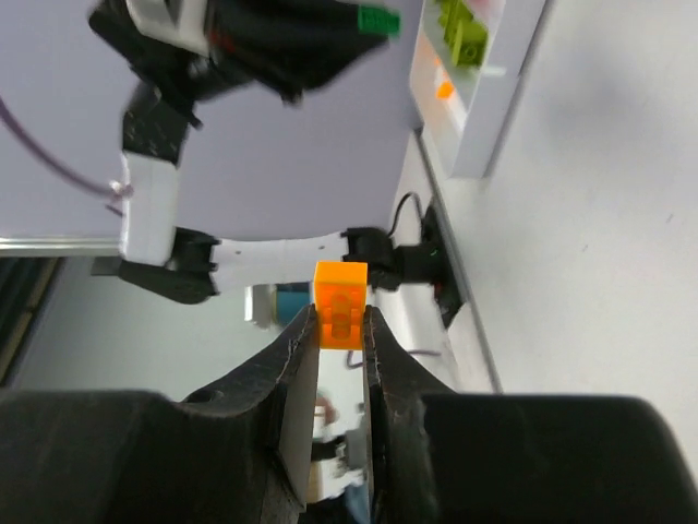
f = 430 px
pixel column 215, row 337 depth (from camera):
3.225 meters
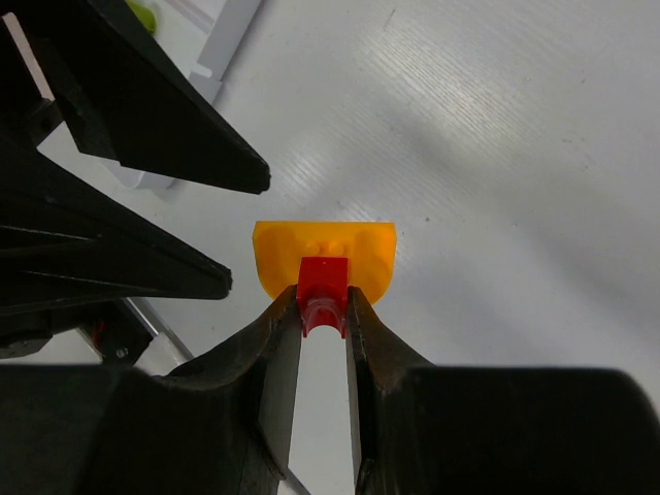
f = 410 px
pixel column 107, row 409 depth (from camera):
0.032 meters
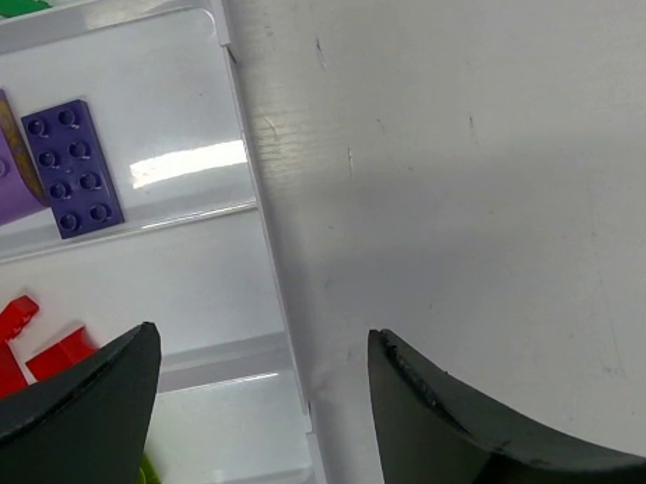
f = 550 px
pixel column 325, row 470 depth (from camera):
0.284 meters
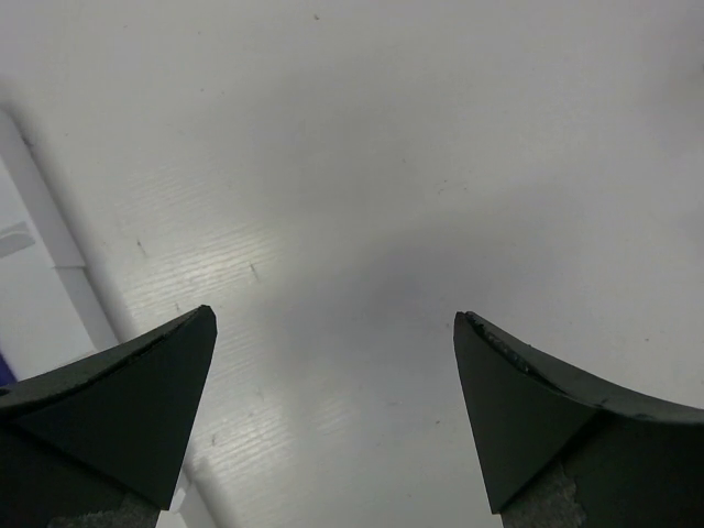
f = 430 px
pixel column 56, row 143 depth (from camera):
0.314 meters
